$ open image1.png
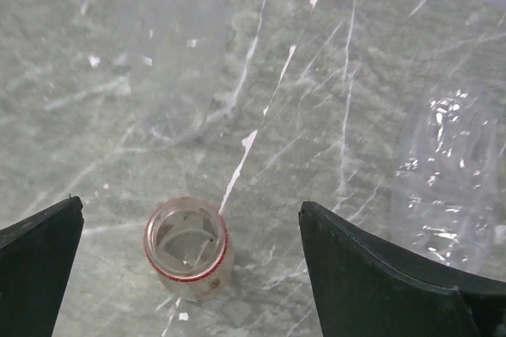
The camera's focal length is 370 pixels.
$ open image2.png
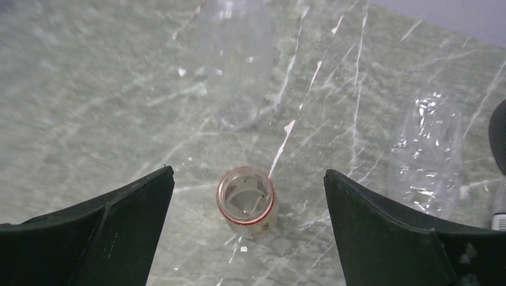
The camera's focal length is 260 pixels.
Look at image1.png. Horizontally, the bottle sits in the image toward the right.
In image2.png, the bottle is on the right.
